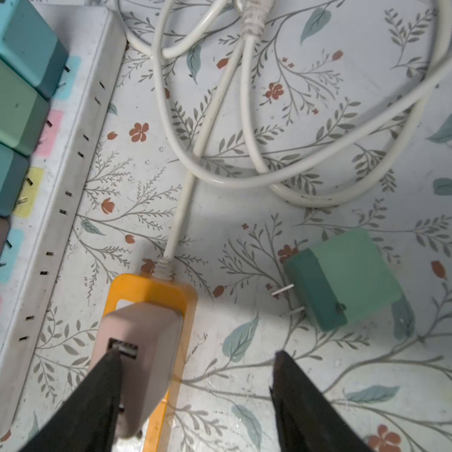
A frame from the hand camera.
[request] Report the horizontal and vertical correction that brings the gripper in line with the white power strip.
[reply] 3.5 inches to the left; 5.0 inches up
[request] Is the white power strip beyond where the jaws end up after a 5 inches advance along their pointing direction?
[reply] yes
